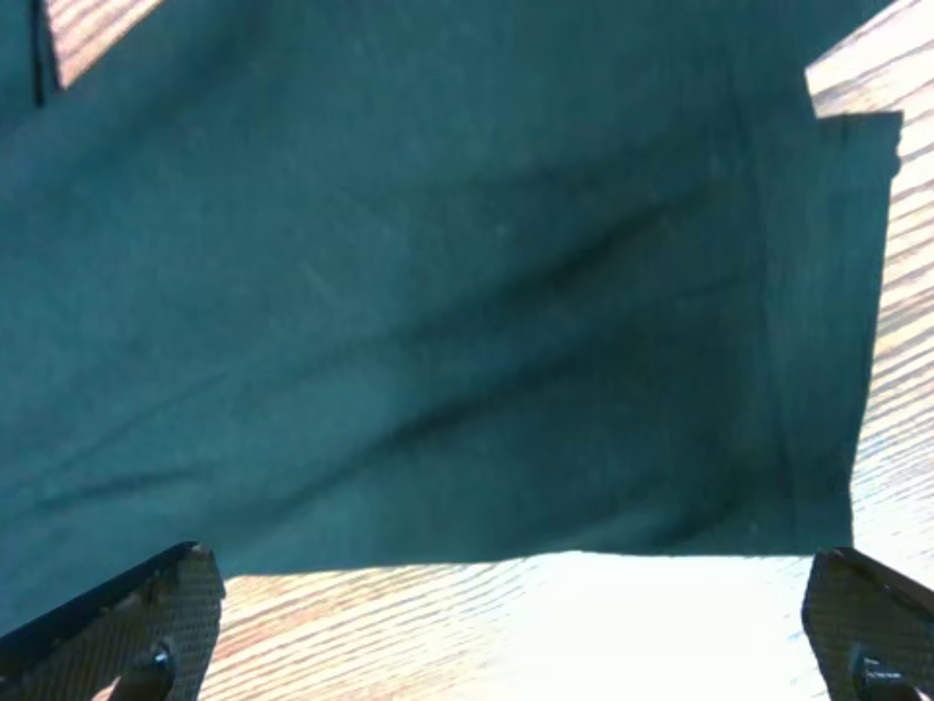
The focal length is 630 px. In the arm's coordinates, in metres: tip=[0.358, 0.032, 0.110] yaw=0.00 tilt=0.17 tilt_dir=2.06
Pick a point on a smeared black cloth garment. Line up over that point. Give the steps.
Smeared black cloth garment: pixel (394, 285)
Spot straight below the gripper: (543, 359)
Gap right in the image ≈ -0.050 m
Gap up in the image ≈ 0.023 m
Image right, in the arm's axes = (cos(yaw), sin(yaw)) = (cos(0.00), sin(0.00)) = (1.000, 0.000)
Image up, in the arm's axes = (-sin(yaw), cos(yaw)) = (0.000, 1.000)
Move = gap right · image right + gap up · image up = -0.050 · (1.000, 0.000) + 0.023 · (0.000, 1.000) = (-0.050, 0.023) m
Goal = tip + move = (0.358, 0.032) + (-0.050, 0.023) = (0.308, 0.055) m
Length of the move = √((-0.050)² + 0.023²) = 0.055 m
Lined up before the move (within 0.02 m)? 0.055 ≥ 0.02, so no
